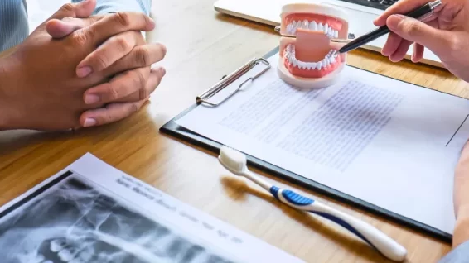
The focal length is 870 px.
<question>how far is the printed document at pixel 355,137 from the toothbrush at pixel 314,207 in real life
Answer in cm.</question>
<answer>Just about 11 centimetres.</answer>
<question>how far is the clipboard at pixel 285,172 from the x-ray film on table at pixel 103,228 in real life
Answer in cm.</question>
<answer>Just about 16 centimetres.</answer>
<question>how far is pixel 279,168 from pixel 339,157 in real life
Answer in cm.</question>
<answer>Just about 5 centimetres.</answer>
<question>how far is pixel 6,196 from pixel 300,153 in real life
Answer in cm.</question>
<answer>Just about 25 centimetres.</answer>
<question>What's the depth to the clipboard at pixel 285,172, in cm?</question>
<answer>Its depth is about 74 centimetres.</answer>
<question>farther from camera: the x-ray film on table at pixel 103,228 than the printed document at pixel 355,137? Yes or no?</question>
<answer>No.</answer>
